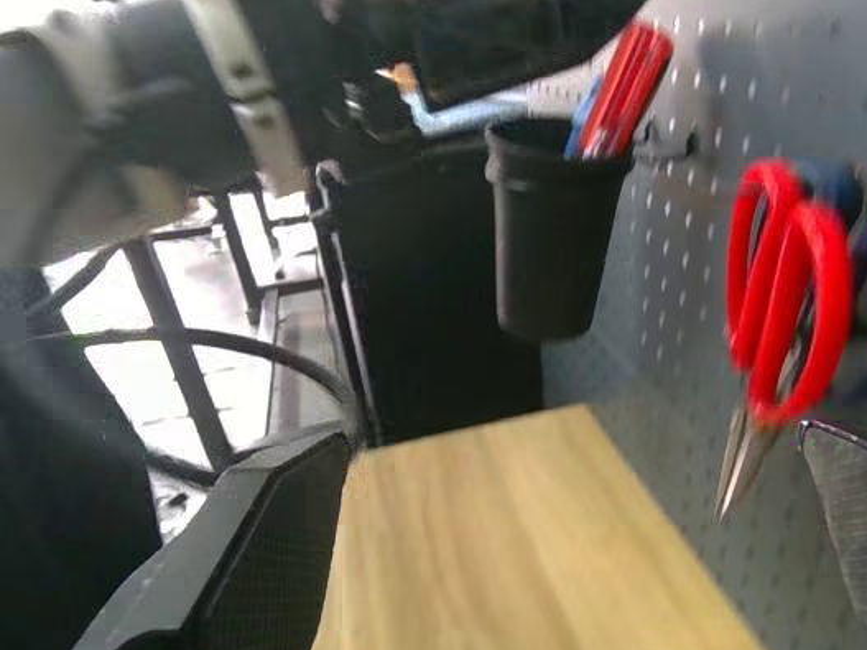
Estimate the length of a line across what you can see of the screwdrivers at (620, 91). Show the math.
Physical size ≈ 2.5 cm
Edges: (602, 84), (649, 104)
Size in pixels = √((649 - 602)² + (104 - 84)²) = 51 px
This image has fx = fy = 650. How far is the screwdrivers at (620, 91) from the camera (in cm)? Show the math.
Depth = focal length · physical size / size in pixels = 650 · 2.5 / 51 = 31.9 cm
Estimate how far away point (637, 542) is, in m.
0.444
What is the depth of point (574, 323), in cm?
38.6
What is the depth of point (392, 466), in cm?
53.6
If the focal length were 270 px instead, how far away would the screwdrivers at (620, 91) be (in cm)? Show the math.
Depth = focal length · physical size / size in pixels = 270 · 2.5 / 51 = 13.2 cm
